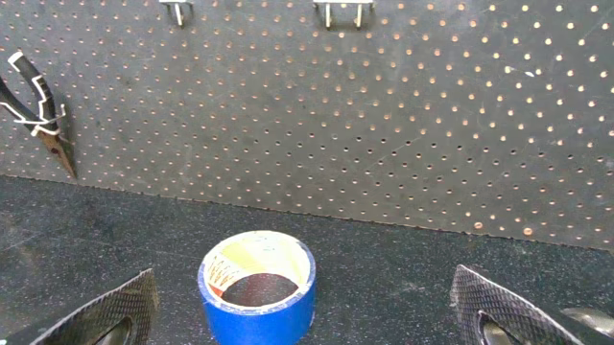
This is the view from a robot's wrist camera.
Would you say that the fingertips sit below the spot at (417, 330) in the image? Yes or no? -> no
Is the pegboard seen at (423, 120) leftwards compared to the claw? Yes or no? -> no
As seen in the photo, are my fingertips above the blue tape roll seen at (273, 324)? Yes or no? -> yes
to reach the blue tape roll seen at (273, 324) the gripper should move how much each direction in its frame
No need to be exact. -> left: 24 millimeters, down: 126 millimeters, forward: 73 millimeters
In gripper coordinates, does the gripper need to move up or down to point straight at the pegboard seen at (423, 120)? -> down
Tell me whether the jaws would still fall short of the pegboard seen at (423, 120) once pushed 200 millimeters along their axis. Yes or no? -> yes
